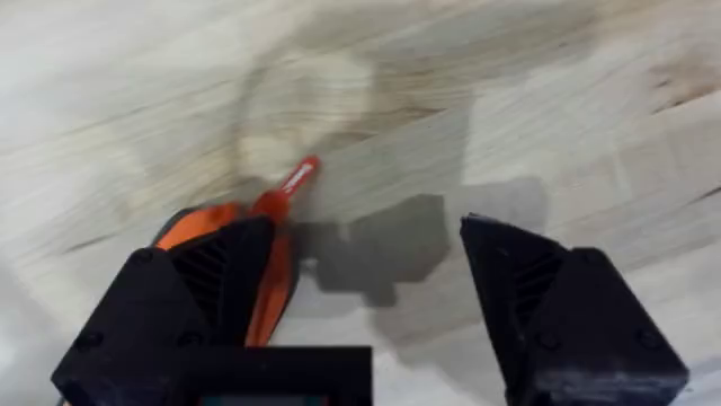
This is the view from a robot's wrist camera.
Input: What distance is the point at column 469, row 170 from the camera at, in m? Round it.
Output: 0.25
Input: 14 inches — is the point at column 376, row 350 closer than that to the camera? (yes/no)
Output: yes
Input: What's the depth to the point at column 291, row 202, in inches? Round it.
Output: 10
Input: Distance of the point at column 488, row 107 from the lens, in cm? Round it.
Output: 24
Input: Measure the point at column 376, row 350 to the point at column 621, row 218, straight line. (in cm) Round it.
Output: 18
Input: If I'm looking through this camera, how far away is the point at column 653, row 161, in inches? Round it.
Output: 10
